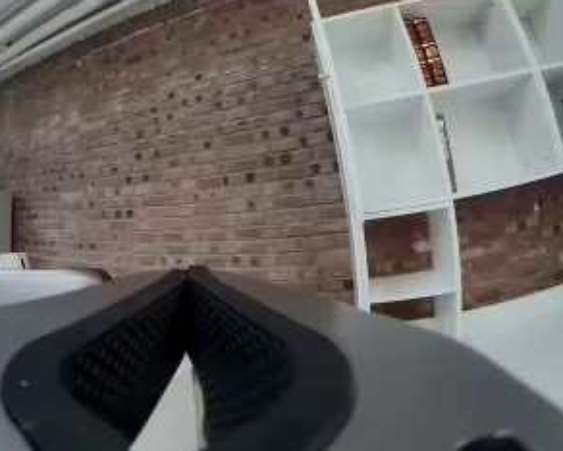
Between the spot at (x=116, y=14) and the shelf cabinet at (x=467, y=130), which is at greater depth?
a. the shelf cabinet at (x=467, y=130)
b. the spot at (x=116, y=14)
Answer: b
How far off is the spot at (x=134, y=255) from the shelf cabinet at (x=467, y=130)?
a. 0.40 meters
b. 0.79 meters
c. 3.04 meters
d. 1.55 meters
Answer: d
Work out how far the spot at (x=274, y=234) is from the camera's viewpoint.
a. 0.87 meters
b. 1.25 meters
Answer: b
Please compute the straight-line distance between the spot at (x=149, y=79) and the spot at (x=430, y=184).
a. 0.80 meters
b. 1.37 meters
Answer: b
Estimate the distance that separates the spot at (x=124, y=253) and the spot at (x=419, y=22).
a. 0.66 meters
b. 1.63 meters
c. 1.03 meters
d. 2.57 meters
Answer: b
What is the depth value of the spot at (x=134, y=255)?
a. 14.28 meters
b. 1.37 meters
c. 6.53 meters
d. 2.99 meters
Answer: b
